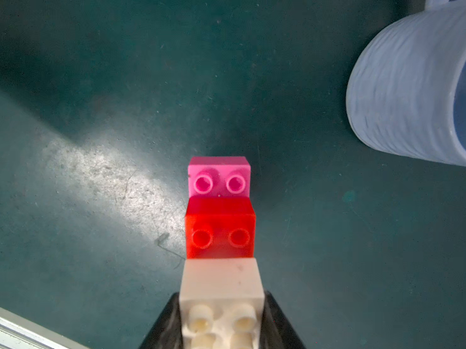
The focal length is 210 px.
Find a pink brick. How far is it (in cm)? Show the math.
Position in the image: (218, 175)
Opposite edges: (188, 177), (250, 177)
Apparent size = 250 - 188 = 62 px
Actual size ≈ 3.2 cm
Depth = focal length · actual size / apparent size = 210 · 3.2 / 62 = 10.8 cm
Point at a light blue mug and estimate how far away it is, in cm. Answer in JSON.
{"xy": [430, 92], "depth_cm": 11.7}
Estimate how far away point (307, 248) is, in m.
0.24
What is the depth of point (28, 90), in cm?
18.3
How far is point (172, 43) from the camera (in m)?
0.18
